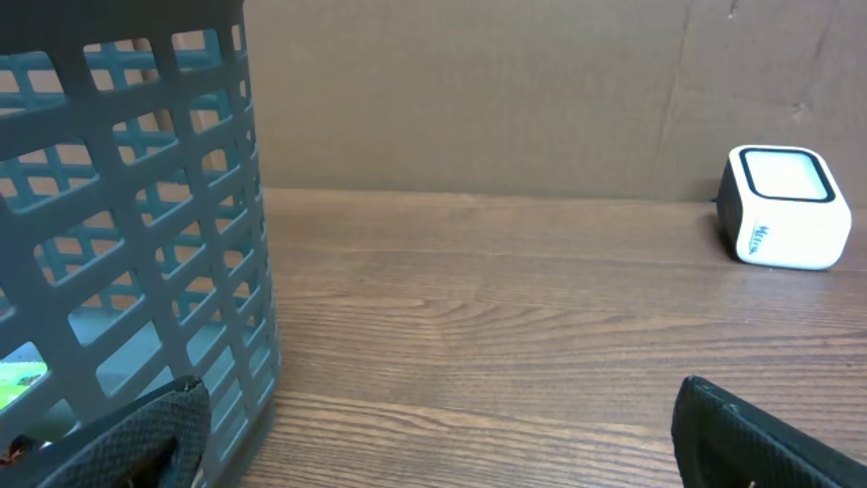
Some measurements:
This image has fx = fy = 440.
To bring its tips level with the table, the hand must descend 17 cm.
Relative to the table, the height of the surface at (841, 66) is 17 cm.
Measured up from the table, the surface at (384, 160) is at 4 cm.
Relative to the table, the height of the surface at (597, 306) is 0 cm.
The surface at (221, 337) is 11 cm above the table.
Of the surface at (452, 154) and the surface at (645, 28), the surface at (452, 154) is lower.
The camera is 25 cm above the table.
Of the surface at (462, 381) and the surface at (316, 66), the surface at (462, 381) is lower.
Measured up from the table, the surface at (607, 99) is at 13 cm.
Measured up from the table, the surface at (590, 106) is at 12 cm.
